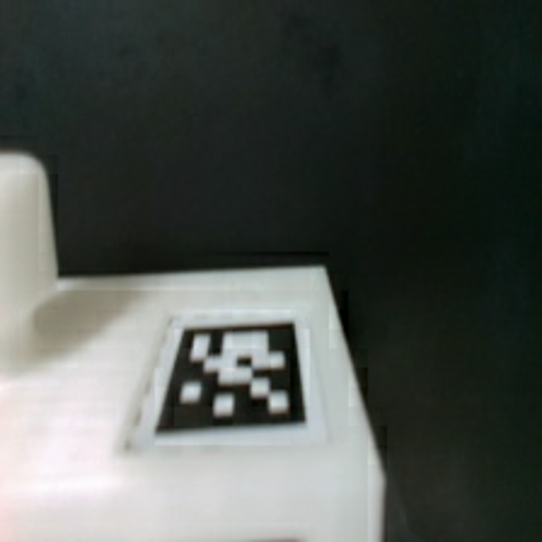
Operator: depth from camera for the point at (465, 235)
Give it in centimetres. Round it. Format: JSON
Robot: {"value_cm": 9}
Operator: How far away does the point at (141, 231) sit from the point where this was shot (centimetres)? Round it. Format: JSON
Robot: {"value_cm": 9}
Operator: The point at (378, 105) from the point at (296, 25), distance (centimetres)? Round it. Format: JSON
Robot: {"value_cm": 2}
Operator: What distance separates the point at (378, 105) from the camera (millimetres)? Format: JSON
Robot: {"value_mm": 84}
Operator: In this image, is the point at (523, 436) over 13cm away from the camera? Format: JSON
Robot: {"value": false}
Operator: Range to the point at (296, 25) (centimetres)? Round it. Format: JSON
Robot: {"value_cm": 8}
